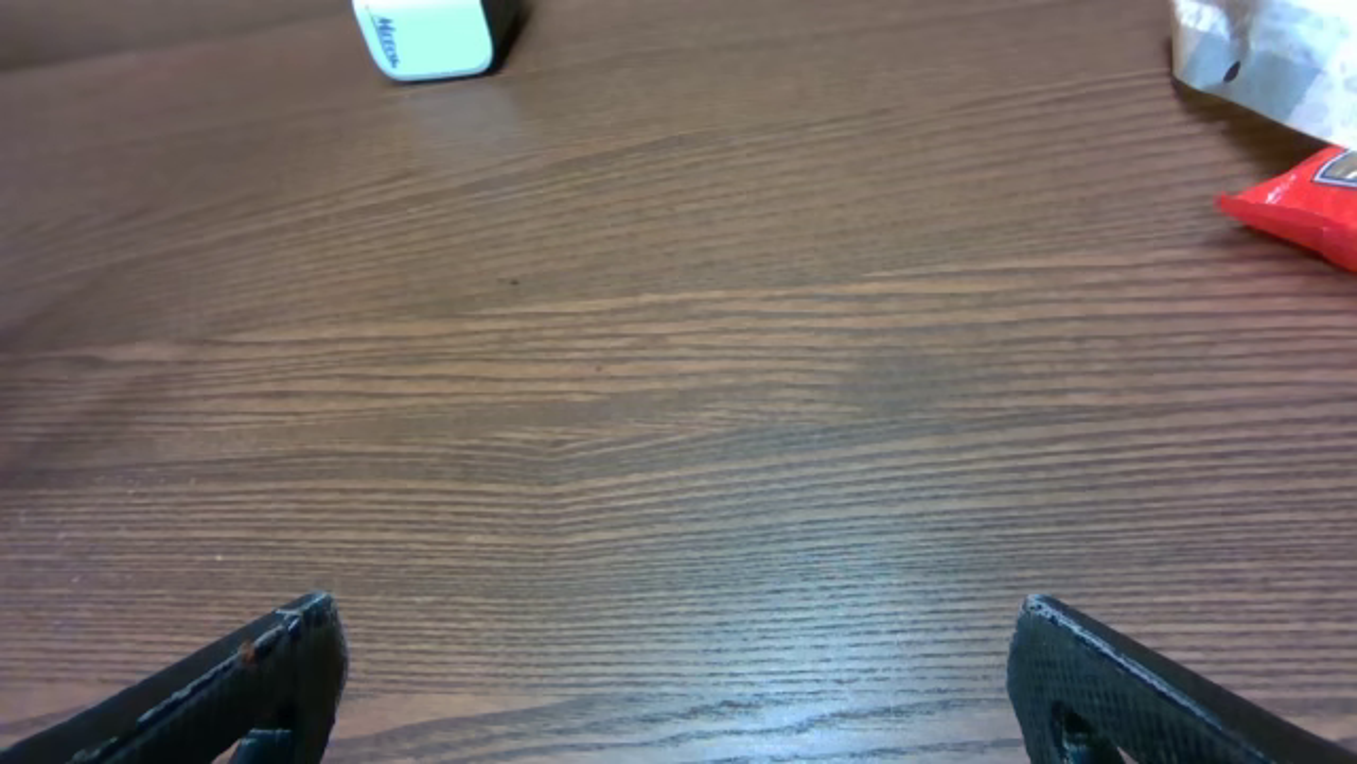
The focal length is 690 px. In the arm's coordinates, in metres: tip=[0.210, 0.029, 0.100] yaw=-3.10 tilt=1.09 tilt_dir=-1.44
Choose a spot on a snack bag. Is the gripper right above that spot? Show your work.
Snack bag: pixel (1298, 204)
Going straight down, the gripper lands at: (741, 761)
Offset right in the image ≈ 0.200 m
Offset up in the image ≈ 0.160 m
Image right, in the arm's axes = (cos(yaw), sin(yaw)) = (cos(-3.10), sin(-3.10)) = (-0.999, -0.042)
Image up, in the arm's axes = (-sin(yaw), cos(yaw)) = (0.042, -0.999)
Move = offset right × image right + offset up × image up = 0.200 × (-0.999, -0.042) + 0.160 × (0.042, -0.999) = (-0.193, -0.168) m
Goal = tip + move = (0.210, 0.029) + (-0.193, -0.168) = (0.017, -0.139) m
Distance to move = √((-0.193)² + (-0.168)²) = 0.256 m
Lined up (within 0.02 m)? 0.256 ≥ 0.02, so no
